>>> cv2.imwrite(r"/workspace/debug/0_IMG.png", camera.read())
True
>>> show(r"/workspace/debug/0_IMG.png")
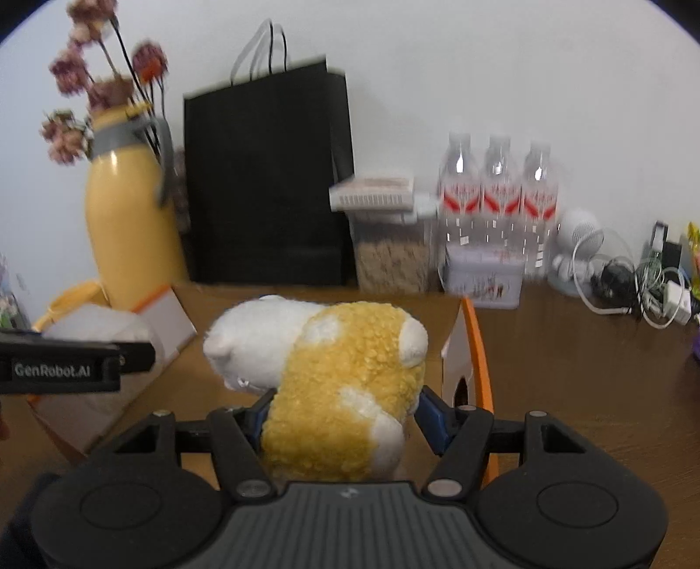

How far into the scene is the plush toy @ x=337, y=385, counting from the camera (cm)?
10 centimetres
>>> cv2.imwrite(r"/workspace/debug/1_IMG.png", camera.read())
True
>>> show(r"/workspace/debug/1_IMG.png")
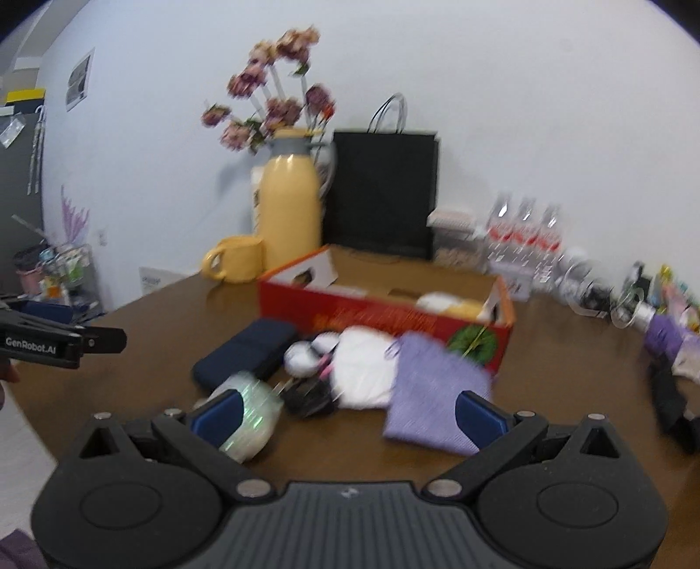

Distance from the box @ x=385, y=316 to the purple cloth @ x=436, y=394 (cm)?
13 centimetres
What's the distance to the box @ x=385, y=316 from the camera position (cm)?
38 centimetres
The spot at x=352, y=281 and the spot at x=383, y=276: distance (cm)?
6 centimetres
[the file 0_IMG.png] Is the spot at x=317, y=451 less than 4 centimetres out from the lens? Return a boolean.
false
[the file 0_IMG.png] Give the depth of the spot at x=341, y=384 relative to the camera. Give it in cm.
10 centimetres
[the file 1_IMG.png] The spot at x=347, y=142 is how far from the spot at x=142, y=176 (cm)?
97 centimetres
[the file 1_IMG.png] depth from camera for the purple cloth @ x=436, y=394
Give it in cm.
28 centimetres
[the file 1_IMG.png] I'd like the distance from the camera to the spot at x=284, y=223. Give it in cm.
64 centimetres
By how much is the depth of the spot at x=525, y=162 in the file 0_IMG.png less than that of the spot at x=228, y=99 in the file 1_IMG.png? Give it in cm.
42 centimetres
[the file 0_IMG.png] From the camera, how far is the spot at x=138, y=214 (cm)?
34 centimetres
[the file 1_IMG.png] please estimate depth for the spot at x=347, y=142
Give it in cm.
69 centimetres
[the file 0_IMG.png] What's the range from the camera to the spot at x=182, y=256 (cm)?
43 centimetres
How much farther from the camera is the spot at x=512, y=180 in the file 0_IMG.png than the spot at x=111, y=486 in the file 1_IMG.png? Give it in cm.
37 centimetres
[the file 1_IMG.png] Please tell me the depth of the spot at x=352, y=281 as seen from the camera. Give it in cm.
63 centimetres
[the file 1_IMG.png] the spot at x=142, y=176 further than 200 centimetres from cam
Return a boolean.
false
